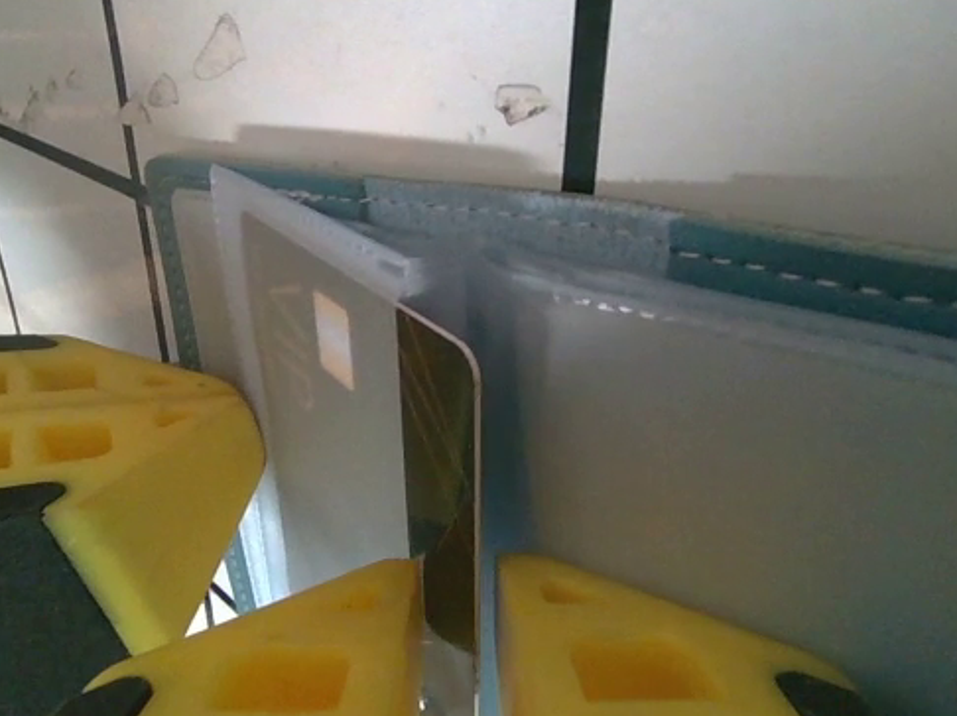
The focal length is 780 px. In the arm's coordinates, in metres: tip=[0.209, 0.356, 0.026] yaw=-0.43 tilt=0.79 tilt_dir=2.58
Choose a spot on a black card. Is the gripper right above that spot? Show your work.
Black card: at (446, 478)
Spot straight below the gripper: (457, 596)
Offset right in the picture ≈ 0.001 m
Offset up in the picture ≈ 0.018 m
Picture right, in the arm's axes = (cos(yaw), sin(yaw)) = (cos(-0.43), sin(-0.43)) = (0.909, -0.417)
Picture up, in the arm's axes = (-sin(yaw), cos(yaw)) = (0.417, 0.909)
Move = offset right × picture right + offset up × picture up = 0.001 × (0.909, -0.417) + 0.018 × (0.417, 0.909) = (0.008, 0.016) m
Goal = tip + move = (0.209, 0.356) + (0.008, 0.016) = (0.217, 0.372) m
Length of the move = √(0.008² + 0.016²) = 0.018 m
Lined up (within 0.02 m)? 0.018 < 0.02, so yes
